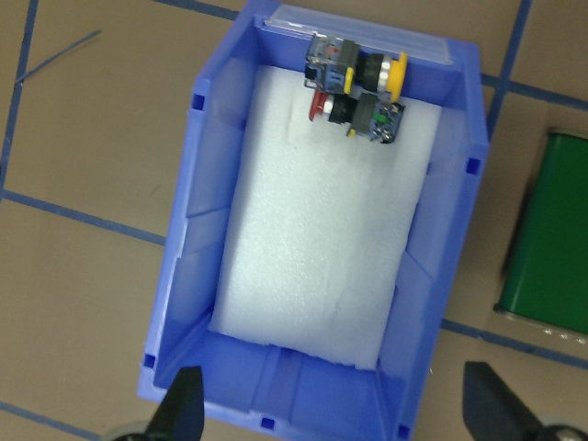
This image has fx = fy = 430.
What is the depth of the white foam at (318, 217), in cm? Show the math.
Real span ≈ 21.7 cm
Edges: (288, 347), (341, 126)
Apparent span = √((341 − 288)² + (347 − 126)²) = 227 px
Distance from the camera = focal length × real span ÷ apparent span = 430 × 21.7 ÷ 227 = 41.1 cm
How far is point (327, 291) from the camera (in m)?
0.406
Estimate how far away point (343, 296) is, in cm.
40.5
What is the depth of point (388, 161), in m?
0.388
